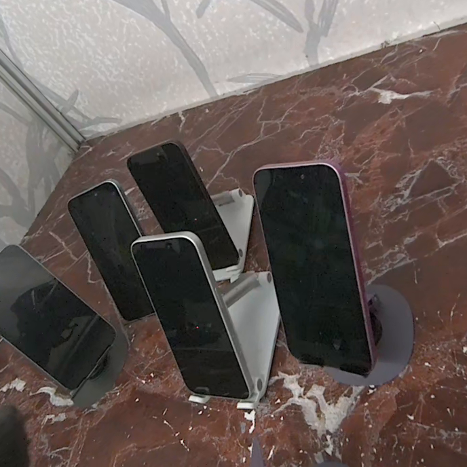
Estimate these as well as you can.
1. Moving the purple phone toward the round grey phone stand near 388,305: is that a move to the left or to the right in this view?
right
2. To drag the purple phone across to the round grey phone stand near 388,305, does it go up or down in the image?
down
